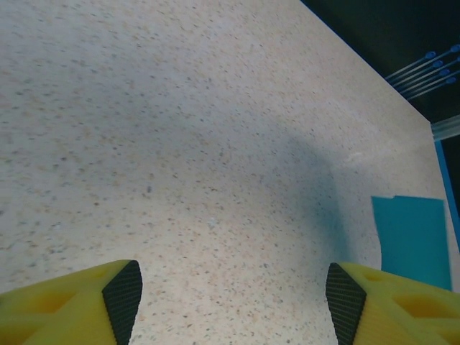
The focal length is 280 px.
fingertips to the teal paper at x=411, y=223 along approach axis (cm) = 16.6
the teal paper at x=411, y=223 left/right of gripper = right
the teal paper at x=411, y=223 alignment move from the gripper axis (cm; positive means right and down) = [18.2, 10.3]
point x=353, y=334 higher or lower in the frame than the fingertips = lower
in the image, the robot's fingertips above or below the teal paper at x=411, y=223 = below
